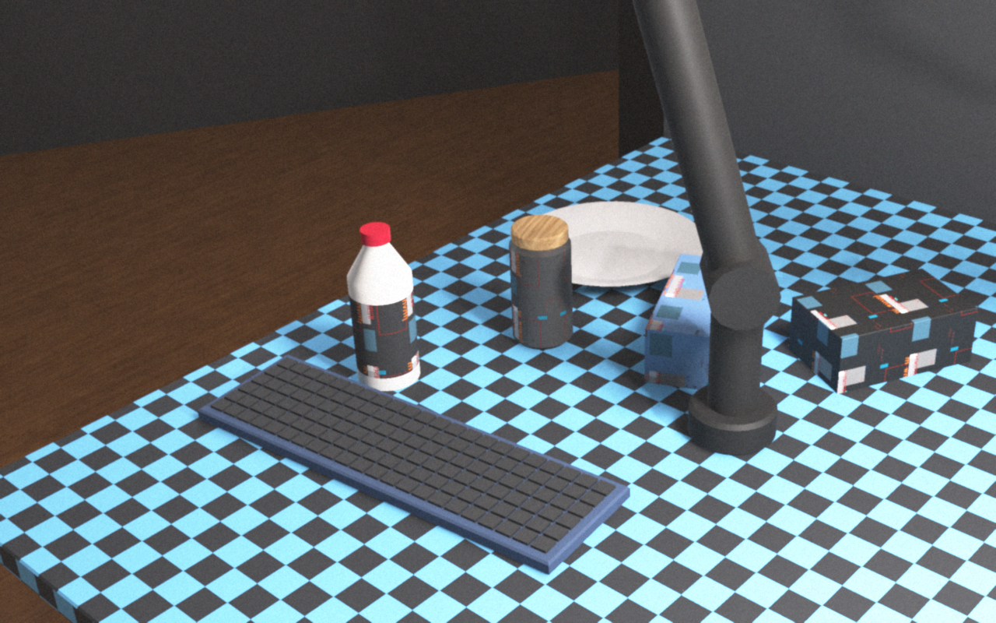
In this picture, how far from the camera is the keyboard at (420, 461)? 127 cm
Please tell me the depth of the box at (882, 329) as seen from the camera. 135 cm
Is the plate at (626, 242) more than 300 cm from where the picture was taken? Nope
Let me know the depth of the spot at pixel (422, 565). 116 cm
